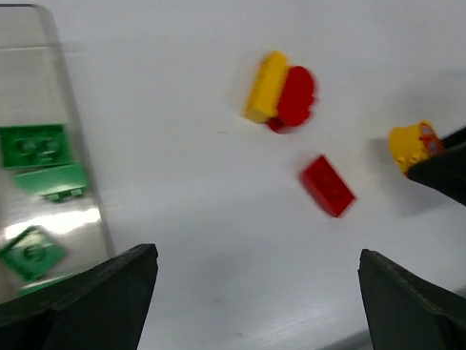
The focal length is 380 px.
Operator: To pass between the yellow lego near column 261, row 108 and the green lego near column 28, row 146 without going around either, which side of the yellow lego near column 261, row 108 should the fingers skim past, right or left?
Robot: Left
Operator: Does moving the yellow lego near column 261, row 108 a short way to the left in the image take it farther from the green lego near column 28, row 146?
Robot: No
